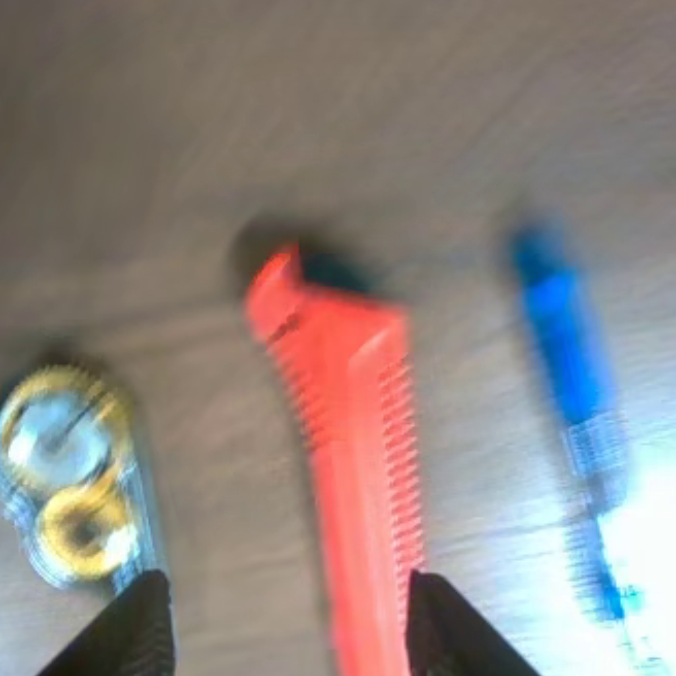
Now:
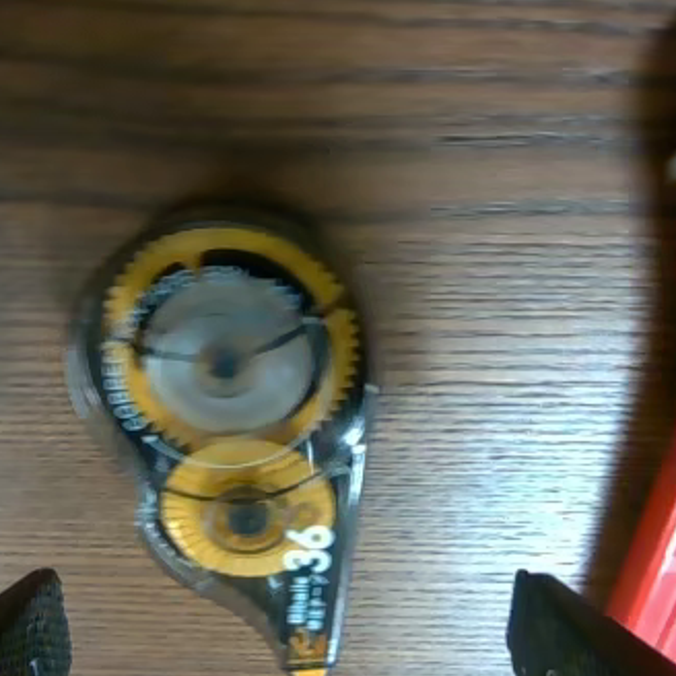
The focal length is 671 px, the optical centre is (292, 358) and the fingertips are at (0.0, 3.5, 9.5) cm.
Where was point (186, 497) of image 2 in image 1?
[50, 525]
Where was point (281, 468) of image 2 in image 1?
[95, 499]
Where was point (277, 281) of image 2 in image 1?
[76, 397]
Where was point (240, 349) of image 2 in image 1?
[62, 436]
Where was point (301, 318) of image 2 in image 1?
[91, 412]
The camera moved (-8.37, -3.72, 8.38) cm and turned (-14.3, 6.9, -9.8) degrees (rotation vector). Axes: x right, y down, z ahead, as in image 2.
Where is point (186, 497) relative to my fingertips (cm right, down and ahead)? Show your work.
Same point in image 1: (50, 525)
Lens distortion: small
Corrected for the turn = (50, 525) rotated by (14.3, -6.9, 9.8) degrees = (-51, 307)
Parallax in x = -51 - 186 = -237 px
Pixels from centre = -51 - 292 = -343 px
Depth = (focal length × move right - pixels from centre × move ahead) / parallax = (671 × (-8.37) - (-343) × 8.38) / (-237) = (-5616.27 - (-2874.34)) / (-237) = -2741.93 / (-237) = 11.6 cm
Right of the camera = (x - centre x) × depth / focal length = (186 - 292) × 11.6 / 671 = -1.8 cm
Down from the camera = (y - centre y) × depth / focal length = (497 - 358) × 11.6 / 671 = 2.4 cm
Offset = (right, down, depth) - fingertips = (-1.8, 2.4, 11.6) - (0.0, 3.5, 9.5) = (-1.8, -1.1, 2.1) cm
Between the fingers? no
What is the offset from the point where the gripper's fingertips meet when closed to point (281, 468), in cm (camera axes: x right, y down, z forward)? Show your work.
Same point in image 1: (95, 499)
Lens distortion: small
Corrected for the turn = (95, 499) rotated by (14.3, -6.9, 9.8) degrees = (0, 289)
Parallax in x = 0 - 281 = -281 px
Pixels from centre = 0 - 292 = -292 px
Depth = (focal length × move right - pixels from centre × move ahead) / parallax = (671 × (-8.37) - (-292) × 8.38) / (-281) = (-5616.27 - (-2446.96)) / (-281) = -3169.31 / (-281) = 11.3 cm
Right of the camera = (x - centre x) × depth / focal length = (281 - 292) × 11.3 / 671 = -0.2 cm
Down from the camera = (y - centre y) × depth / focal length = (468 - 358) × 11.3 / 671 = 1.9 cm
Offset = (right, down, depth) - fingertips = (-0.2, 1.9, 11.3) - (0.0, 3.5, 9.5) = (-0.2, -1.6, 1.8) cm
Between the fingers? no
